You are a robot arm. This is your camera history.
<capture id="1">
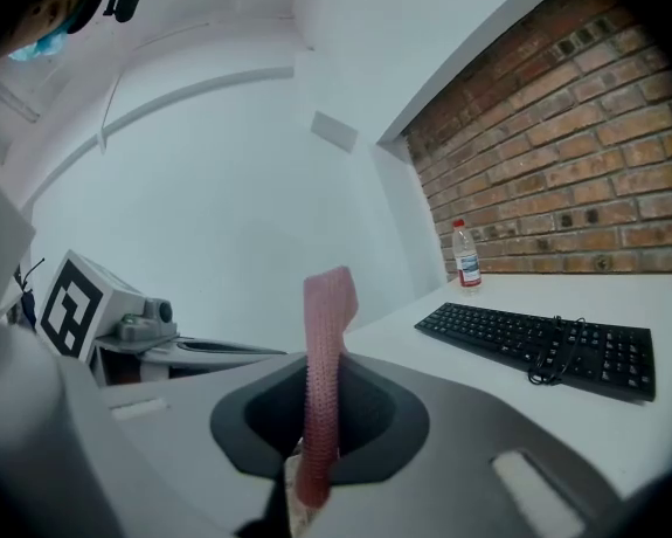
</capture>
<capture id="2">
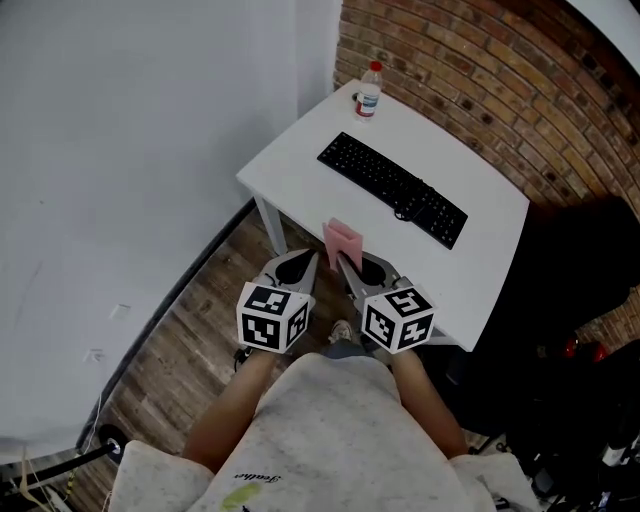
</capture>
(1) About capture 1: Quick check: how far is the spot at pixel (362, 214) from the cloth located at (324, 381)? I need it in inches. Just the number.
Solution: 31.7
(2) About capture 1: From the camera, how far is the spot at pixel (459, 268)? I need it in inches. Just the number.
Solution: 18.2
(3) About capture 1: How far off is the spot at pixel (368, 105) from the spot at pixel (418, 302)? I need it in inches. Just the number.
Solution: 30.7
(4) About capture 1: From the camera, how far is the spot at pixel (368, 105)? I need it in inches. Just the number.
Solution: 21.7
